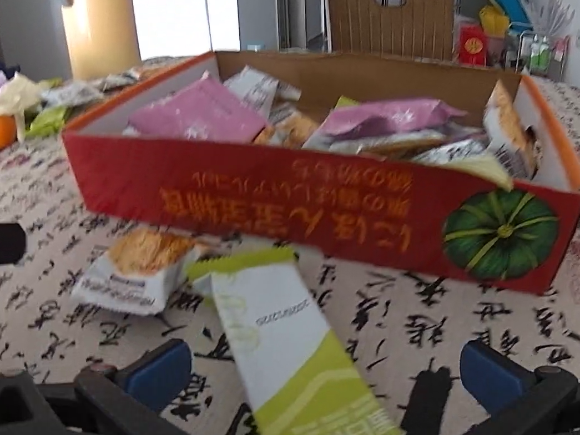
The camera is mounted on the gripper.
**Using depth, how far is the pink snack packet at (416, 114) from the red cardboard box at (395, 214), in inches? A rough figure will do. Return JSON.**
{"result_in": 3}

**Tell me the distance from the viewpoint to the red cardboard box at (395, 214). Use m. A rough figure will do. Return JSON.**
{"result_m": 0.20}

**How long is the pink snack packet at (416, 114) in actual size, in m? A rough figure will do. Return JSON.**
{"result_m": 0.09}

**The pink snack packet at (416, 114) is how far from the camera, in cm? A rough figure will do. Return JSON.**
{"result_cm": 25}

